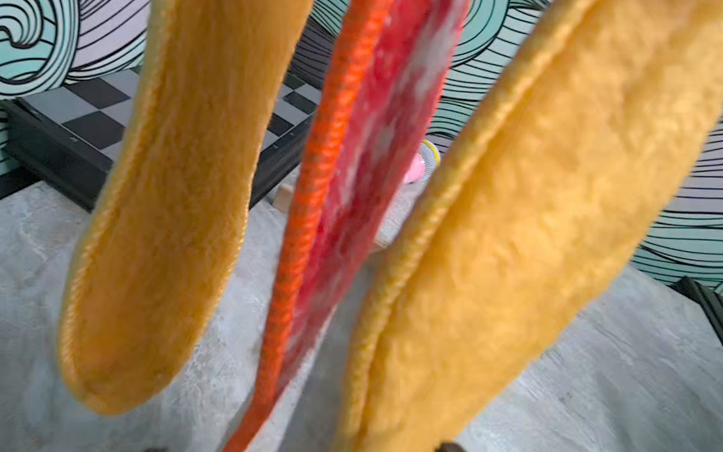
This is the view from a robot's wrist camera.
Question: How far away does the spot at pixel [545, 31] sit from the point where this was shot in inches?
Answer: approx. 2.8 inches

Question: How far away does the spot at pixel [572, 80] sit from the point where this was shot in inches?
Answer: approx. 2.9 inches

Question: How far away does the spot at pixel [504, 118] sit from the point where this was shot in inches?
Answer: approx. 2.9 inches

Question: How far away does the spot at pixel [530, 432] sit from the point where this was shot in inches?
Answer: approx. 14.2 inches

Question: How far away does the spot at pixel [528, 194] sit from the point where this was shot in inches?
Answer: approx. 3.1 inches

